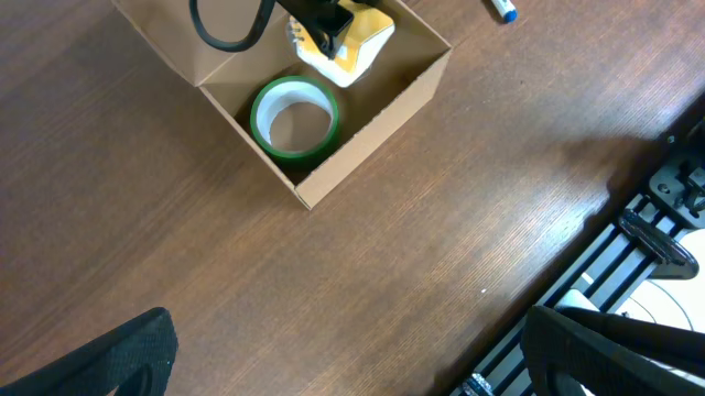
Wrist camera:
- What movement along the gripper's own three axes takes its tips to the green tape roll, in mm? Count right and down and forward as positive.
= [-66, -8, 327]
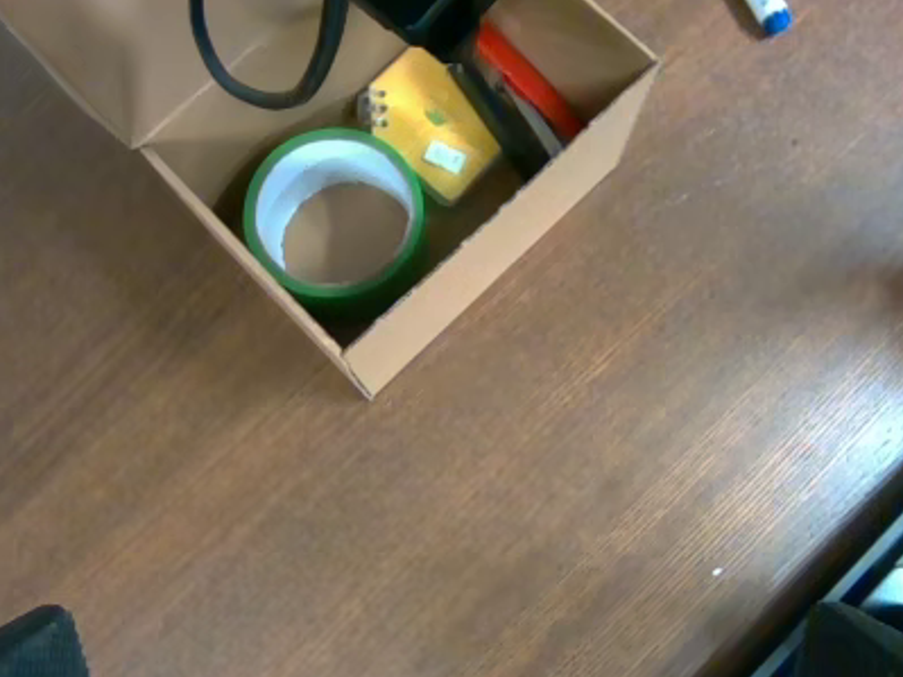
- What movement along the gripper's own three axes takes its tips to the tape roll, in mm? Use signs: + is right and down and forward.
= [-64, -8, 327]
